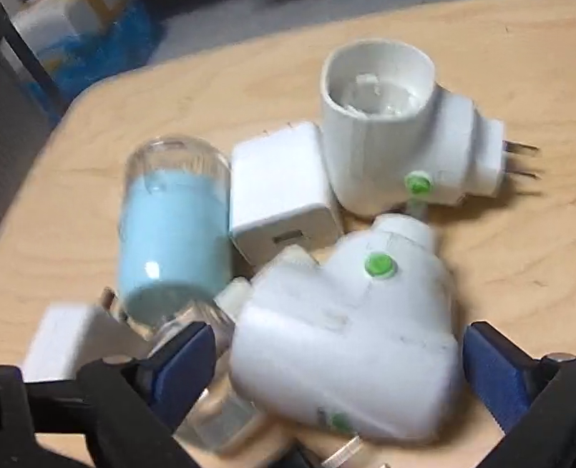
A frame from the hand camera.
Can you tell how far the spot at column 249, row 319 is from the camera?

13.4cm

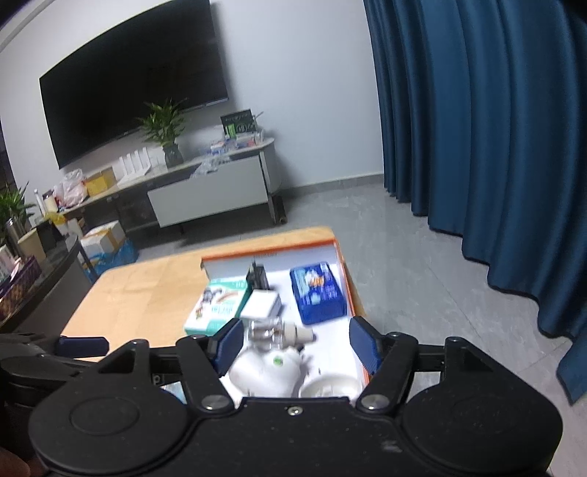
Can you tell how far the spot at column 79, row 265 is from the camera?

76.3cm

